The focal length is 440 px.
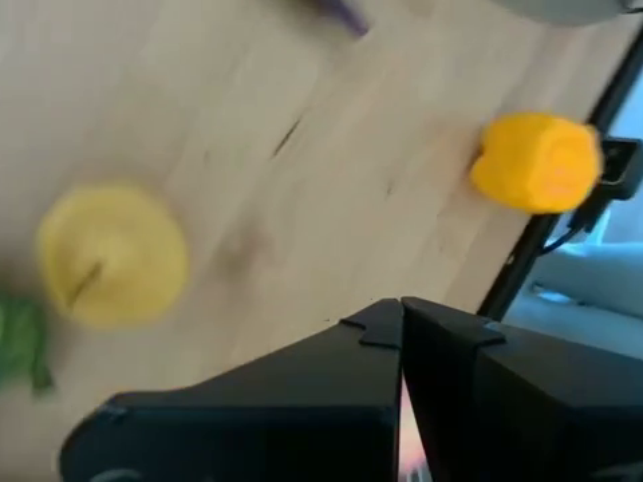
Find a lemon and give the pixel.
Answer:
(110, 255)

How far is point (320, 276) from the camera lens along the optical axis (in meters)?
0.327

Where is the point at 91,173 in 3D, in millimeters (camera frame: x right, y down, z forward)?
(-131, -39, 258)

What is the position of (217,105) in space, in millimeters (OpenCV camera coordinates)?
(-64, -84, 275)

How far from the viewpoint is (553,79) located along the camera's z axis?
0.370 metres

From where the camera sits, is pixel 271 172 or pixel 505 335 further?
pixel 271 172

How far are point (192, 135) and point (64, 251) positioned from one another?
0.333 ft

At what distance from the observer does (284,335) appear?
327 mm

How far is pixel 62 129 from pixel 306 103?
143mm

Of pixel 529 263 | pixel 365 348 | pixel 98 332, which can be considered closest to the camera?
pixel 365 348

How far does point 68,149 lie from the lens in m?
0.252

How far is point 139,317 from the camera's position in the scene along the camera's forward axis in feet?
0.794

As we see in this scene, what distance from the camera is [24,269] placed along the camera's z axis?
0.842ft

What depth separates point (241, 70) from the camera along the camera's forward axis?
0.904ft

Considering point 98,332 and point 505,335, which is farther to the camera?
point 98,332

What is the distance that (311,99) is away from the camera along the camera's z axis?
29.6cm

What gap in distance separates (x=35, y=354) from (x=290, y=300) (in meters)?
0.154

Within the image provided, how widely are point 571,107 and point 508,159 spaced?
0.457ft
